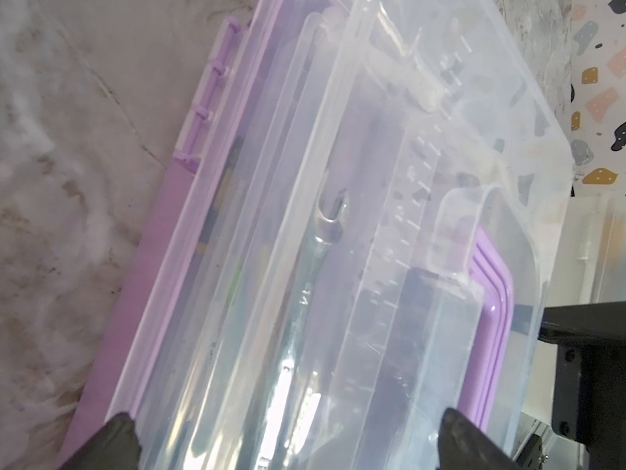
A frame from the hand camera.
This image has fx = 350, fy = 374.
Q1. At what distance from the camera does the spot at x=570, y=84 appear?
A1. 55.6 cm

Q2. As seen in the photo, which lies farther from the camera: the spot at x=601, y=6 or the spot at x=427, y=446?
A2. the spot at x=601, y=6

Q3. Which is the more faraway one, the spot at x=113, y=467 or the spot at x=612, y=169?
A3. the spot at x=612, y=169

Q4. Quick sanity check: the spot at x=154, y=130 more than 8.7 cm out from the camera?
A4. yes

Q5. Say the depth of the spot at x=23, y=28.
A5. 12.7 cm

